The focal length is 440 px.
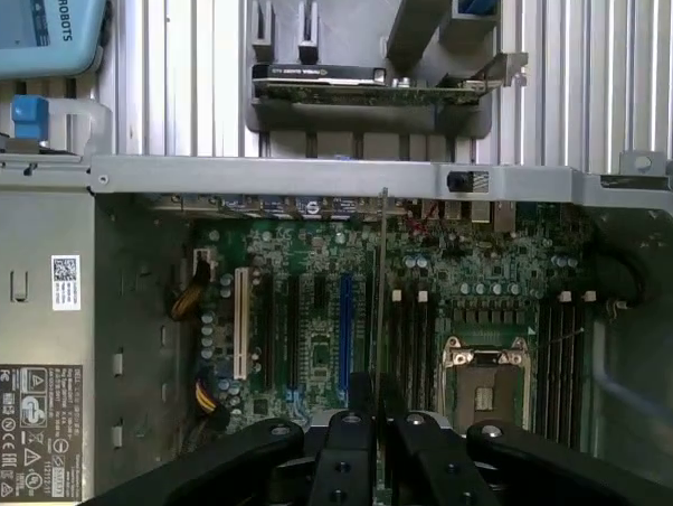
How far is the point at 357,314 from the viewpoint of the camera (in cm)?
35.8

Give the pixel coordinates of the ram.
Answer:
(380, 302)

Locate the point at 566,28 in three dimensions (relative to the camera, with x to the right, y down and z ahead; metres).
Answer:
(0.203, -0.198, 0.382)

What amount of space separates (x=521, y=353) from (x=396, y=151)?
0.20 metres

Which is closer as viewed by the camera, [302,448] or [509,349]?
[302,448]

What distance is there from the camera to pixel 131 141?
0.37 meters

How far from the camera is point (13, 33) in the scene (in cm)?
33.0

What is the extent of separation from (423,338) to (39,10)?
38.8 centimetres

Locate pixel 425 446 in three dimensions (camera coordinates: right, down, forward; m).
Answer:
(0.019, 0.041, 0.093)

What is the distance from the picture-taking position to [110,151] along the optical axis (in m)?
0.24

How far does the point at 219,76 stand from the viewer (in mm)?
370

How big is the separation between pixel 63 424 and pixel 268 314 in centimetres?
16.6

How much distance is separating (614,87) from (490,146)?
0.412ft

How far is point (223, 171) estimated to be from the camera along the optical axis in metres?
0.20

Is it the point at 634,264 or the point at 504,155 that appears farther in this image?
the point at 504,155

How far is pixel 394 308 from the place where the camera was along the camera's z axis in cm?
35.5

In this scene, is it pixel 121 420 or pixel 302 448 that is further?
pixel 121 420

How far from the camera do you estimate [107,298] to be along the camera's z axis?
22.0 centimetres
